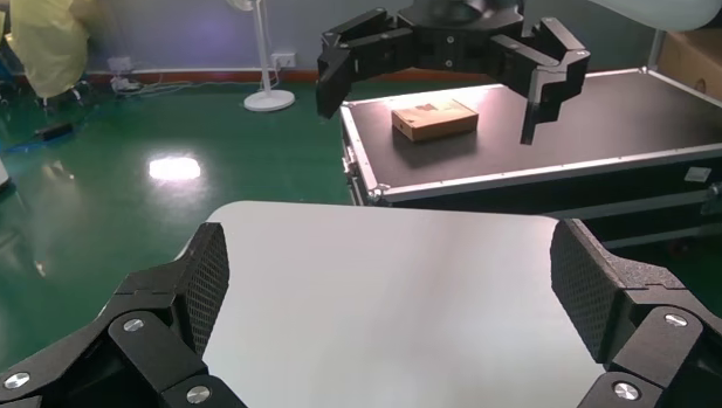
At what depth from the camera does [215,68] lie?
12.125ft

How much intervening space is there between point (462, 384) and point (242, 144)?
2.523m

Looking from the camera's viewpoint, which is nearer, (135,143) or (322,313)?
(322,313)

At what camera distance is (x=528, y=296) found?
0.697 metres

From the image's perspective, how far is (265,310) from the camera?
0.682 metres

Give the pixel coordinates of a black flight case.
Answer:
[559,146]

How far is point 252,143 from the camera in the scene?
2916mm

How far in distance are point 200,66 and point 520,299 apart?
3489 mm

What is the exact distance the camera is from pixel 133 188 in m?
2.498

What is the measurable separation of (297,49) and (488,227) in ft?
9.874

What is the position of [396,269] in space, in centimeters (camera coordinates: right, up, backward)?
(5.1, -9.7, -75.1)

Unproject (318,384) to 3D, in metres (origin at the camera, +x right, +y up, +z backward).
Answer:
(-0.048, -0.207, -0.580)

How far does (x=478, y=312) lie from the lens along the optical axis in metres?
0.679

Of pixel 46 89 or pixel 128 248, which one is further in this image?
pixel 46 89

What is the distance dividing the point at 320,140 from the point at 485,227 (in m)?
2.209

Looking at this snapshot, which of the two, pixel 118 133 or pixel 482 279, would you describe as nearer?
pixel 482 279

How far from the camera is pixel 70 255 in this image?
2049mm

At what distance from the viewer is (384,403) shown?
56.0cm
